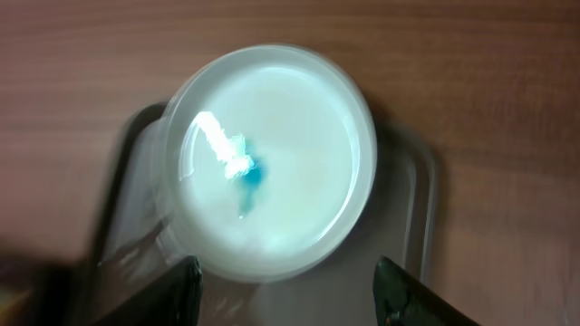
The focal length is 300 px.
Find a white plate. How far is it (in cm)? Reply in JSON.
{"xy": [270, 94], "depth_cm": 26.2}
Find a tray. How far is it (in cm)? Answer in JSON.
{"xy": [323, 298], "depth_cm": 22.9}
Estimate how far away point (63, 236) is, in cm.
30.6
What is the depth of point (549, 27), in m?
0.230
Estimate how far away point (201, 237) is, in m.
0.265
